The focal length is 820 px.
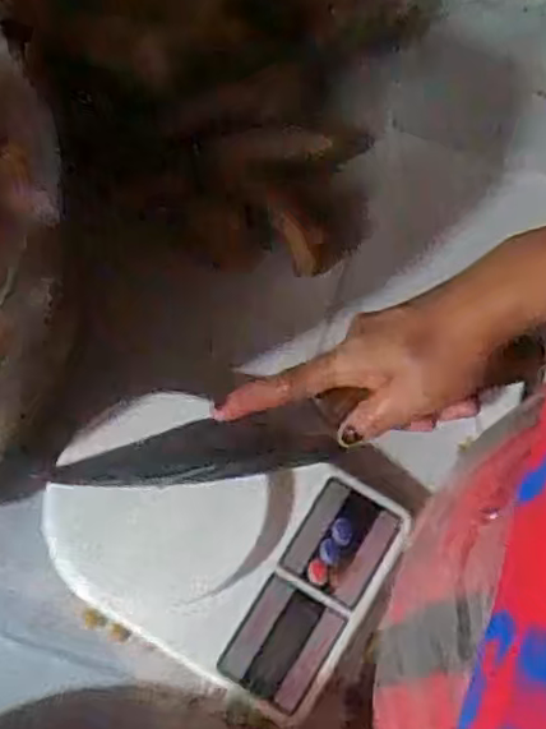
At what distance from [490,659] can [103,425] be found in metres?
0.34

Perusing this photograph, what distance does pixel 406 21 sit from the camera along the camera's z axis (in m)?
0.67

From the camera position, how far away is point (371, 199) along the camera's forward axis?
0.67 m

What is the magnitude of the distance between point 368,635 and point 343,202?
1.115ft

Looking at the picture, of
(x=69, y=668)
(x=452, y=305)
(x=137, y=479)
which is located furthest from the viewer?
(x=69, y=668)

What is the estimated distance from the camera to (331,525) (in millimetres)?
520

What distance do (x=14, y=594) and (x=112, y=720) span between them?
10.6 cm

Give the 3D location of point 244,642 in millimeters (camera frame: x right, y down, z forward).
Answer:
(-18, 172, 499)

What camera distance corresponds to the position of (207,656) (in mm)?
496

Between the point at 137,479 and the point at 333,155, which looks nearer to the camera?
the point at 137,479

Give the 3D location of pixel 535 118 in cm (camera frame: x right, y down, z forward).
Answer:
(20.2, -18.9, 64.7)

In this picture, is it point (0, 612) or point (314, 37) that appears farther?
point (314, 37)

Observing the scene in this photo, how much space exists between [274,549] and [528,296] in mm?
223

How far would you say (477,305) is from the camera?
40.4 centimetres

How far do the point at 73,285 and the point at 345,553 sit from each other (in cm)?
26.5

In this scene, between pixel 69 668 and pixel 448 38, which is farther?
pixel 448 38

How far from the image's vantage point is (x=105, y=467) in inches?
17.56

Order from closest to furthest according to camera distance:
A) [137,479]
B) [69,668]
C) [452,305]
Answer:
[452,305], [137,479], [69,668]

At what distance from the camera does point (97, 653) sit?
509mm

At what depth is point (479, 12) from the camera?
703mm

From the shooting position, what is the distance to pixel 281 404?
0.43 metres

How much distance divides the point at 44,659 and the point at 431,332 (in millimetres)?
320

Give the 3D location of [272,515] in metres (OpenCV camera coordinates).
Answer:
(0.000, 0.096, 0.518)
